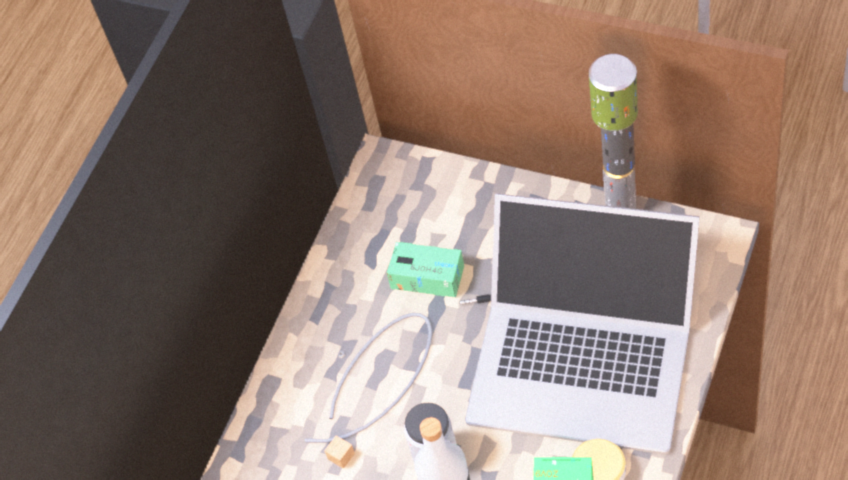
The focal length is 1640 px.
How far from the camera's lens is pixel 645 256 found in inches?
105.28

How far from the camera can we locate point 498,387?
8.843 ft

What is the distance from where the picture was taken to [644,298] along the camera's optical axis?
2703 millimetres

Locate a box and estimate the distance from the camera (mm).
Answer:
[425,269], 2794 mm

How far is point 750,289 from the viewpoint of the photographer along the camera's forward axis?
3.135 m

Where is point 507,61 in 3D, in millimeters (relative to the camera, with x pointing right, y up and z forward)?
(143, 306, 2819)

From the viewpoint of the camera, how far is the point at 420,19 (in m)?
2.809

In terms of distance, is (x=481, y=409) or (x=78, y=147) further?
(x=78, y=147)

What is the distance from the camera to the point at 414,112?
120.07 inches

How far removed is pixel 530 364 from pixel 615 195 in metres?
0.330

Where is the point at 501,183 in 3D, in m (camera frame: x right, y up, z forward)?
(0.138, 0.101, 2.937)

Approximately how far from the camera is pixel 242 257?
290.1cm

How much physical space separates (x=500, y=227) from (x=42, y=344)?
2.613 ft

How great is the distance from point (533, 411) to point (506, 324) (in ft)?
0.563

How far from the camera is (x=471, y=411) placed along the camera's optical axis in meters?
2.677

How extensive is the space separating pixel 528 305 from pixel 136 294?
65.7cm

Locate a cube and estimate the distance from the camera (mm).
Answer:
[339, 452], 2644 mm
